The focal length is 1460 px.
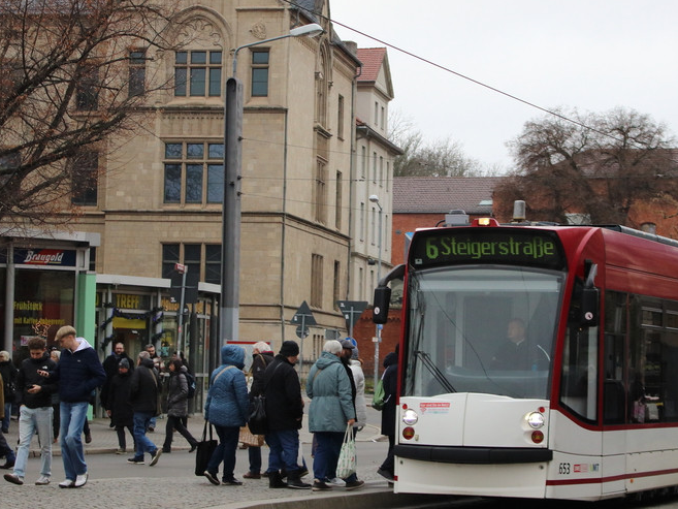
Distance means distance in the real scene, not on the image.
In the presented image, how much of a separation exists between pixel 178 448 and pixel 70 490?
10904 mm

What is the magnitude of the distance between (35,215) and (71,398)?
43.1 feet

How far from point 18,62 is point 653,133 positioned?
52125 millimetres

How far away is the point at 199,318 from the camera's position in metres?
36.9

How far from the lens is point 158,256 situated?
5778 centimetres

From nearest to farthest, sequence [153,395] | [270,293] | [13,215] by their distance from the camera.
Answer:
[153,395] → [13,215] → [270,293]

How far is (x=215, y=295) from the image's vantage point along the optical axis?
37.5m

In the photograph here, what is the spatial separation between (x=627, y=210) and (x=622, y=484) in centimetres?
6008

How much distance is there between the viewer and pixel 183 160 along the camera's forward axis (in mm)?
58171

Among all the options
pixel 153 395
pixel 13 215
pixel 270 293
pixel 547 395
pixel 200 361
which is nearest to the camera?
pixel 547 395

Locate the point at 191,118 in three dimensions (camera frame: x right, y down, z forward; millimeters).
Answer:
(-5831, -5390, 58151)

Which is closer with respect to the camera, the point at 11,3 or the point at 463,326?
the point at 463,326

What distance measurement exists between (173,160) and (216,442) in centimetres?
4178

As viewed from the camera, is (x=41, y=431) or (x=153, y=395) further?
(x=153, y=395)

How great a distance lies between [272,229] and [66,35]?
30.3 meters

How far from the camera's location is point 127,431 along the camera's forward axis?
30.0 metres

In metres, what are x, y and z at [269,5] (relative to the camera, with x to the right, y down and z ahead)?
(-2.71, -9.78, 57.67)

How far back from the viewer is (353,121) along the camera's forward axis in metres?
68.8

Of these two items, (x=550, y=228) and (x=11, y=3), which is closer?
(x=550, y=228)

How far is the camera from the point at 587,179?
75.4 m

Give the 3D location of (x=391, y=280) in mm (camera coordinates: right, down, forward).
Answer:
(580, 284, 16035)

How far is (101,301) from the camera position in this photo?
33.5 metres

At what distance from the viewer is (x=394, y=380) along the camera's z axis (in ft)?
57.1
